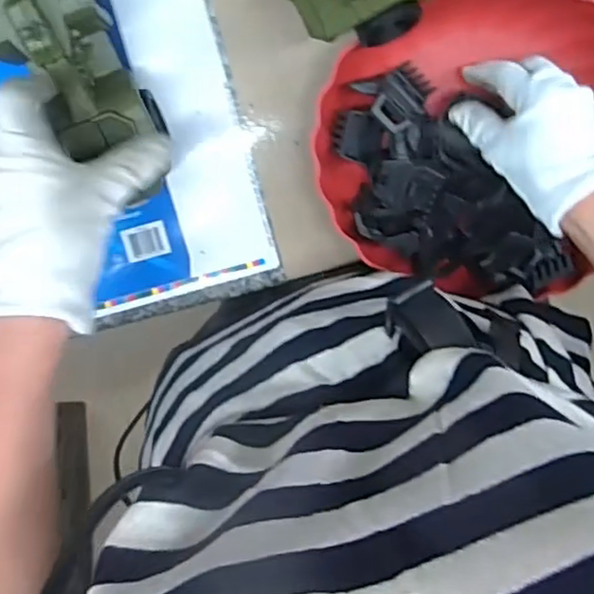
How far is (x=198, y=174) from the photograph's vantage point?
0.51 metres

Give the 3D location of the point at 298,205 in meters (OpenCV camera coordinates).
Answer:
(0.001, -0.077, 0.519)

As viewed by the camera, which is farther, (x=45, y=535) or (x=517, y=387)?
(x=45, y=535)

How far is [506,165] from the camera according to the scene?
425mm

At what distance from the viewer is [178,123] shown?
1.633 feet

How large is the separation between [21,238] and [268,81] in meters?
0.24

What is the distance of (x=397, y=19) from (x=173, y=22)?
0.18 m

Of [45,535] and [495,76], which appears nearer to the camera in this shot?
[45,535]

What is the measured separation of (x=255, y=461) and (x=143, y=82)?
30.9 centimetres

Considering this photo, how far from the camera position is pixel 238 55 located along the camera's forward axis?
490mm

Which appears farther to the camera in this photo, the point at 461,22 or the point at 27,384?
the point at 461,22

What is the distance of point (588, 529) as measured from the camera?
0.22 m

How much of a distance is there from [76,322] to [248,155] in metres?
0.21

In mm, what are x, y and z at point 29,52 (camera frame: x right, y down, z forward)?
(-170, -156, 391)

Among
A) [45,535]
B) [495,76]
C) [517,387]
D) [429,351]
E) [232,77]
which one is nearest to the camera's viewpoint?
[517,387]

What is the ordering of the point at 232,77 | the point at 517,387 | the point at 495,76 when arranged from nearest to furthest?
the point at 517,387
the point at 495,76
the point at 232,77

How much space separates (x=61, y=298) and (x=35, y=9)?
18.5 centimetres

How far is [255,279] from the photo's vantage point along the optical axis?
0.53 m

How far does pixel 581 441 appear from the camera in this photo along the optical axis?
0.854 feet

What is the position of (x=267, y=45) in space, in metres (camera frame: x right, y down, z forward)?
(-0.024, -0.203, 0.498)

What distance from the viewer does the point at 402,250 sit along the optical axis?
495 mm

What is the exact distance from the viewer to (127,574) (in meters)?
0.28

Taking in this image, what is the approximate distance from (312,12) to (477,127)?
0.14m
